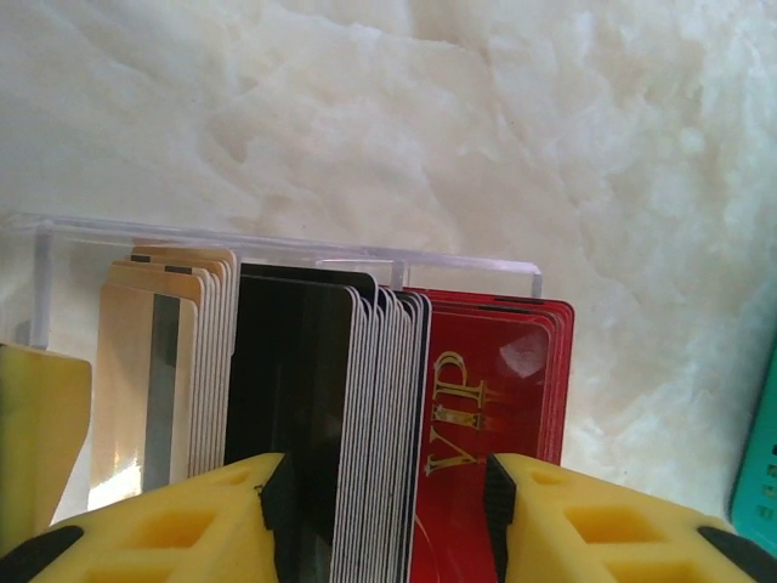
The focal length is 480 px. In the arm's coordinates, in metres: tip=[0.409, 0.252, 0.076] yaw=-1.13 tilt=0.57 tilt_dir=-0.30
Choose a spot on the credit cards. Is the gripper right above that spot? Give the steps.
Credit cards: at (389, 401)
Where the gripper would land: (391, 477)
Gap right in the picture ≈ -0.002 m
Gap up in the picture ≈ 0.017 m
Picture right, in the arm's axes = (cos(yaw), sin(yaw)) = (cos(-1.13), sin(-1.13)) = (0.427, -0.904)
Picture up, in the arm's axes = (-sin(yaw), cos(yaw)) = (0.904, 0.427)
Move = gap right × picture right + gap up × picture up = -0.002 × (0.427, -0.904) + 0.017 × (0.904, 0.427) = (0.015, 0.009) m
Goal = tip + move = (0.409, 0.252) + (0.015, 0.009) = (0.424, 0.261) m
Length of the move = √(0.015² + 0.009²) = 0.017 m
Lined up (within 0.02 m)? 0.017 < 0.02, so yes
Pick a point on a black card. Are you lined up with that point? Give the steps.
Black card: at (291, 389)
Where the gripper would land: (391, 477)
Gap right in the picture ≈ -0.018 m
Gap up in the picture ≈ 0.018 m
Picture right, in the arm's axes = (cos(yaw), sin(yaw)) = (cos(-1.13), sin(-1.13)) = (0.427, -0.904)
Picture up, in the arm's axes = (-sin(yaw), cos(yaw)) = (0.904, 0.427)
Move = gap right × picture right + gap up × picture up = -0.018 × (0.427, -0.904) + 0.018 × (0.904, 0.427) = (0.009, 0.024) m
Goal = tip + move = (0.409, 0.252) + (0.009, 0.024) = (0.418, 0.276) m
Length of the move = √(0.009² + 0.024²) = 0.026 m
Lined up (within 0.02 m)? 0.026 ≥ 0.02, so no
